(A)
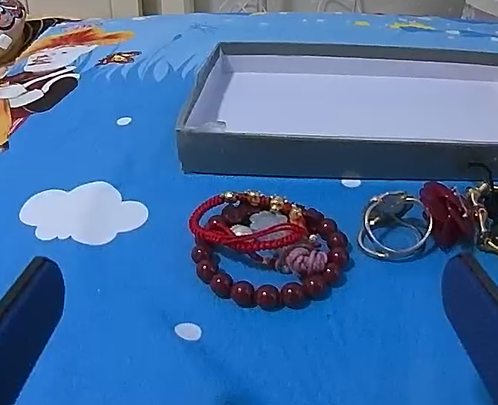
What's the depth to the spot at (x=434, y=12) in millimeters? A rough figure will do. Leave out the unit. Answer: 1009
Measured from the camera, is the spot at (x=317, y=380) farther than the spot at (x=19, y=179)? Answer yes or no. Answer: No.
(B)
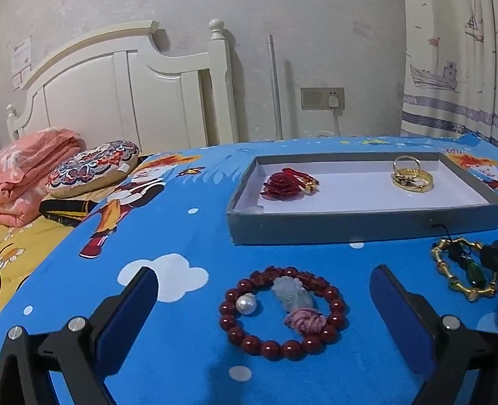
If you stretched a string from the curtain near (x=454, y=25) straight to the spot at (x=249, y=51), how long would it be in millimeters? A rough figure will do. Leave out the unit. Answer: 756
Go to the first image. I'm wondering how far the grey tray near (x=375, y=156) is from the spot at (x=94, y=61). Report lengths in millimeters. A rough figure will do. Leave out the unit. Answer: 334
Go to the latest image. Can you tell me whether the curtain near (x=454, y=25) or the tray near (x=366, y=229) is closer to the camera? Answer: tray
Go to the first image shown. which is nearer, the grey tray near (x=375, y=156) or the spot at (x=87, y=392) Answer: spot at (x=87, y=392)
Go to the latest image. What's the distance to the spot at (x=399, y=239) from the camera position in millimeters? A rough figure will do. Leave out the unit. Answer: 206
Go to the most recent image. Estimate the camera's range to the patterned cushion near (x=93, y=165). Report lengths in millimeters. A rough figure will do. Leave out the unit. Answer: 689
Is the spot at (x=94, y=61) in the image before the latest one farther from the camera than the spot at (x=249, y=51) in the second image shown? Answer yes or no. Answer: No.
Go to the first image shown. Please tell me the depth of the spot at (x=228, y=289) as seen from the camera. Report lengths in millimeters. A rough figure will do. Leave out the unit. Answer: 222
